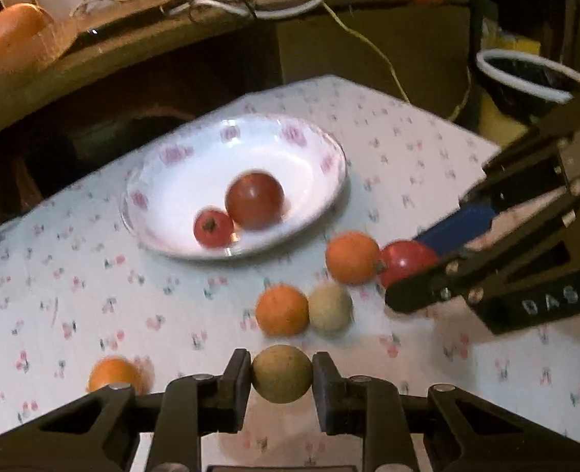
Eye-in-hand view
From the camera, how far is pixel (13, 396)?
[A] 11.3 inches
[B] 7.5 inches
B
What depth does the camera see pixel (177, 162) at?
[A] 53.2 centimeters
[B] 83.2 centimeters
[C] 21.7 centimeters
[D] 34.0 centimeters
D
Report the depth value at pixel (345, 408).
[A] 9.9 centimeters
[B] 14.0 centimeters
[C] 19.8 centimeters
A
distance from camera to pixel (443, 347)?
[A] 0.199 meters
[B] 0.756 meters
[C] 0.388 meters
A
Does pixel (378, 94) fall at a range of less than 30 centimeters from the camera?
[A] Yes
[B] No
B
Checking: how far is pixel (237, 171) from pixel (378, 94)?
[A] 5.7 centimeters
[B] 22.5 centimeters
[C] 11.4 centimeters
B
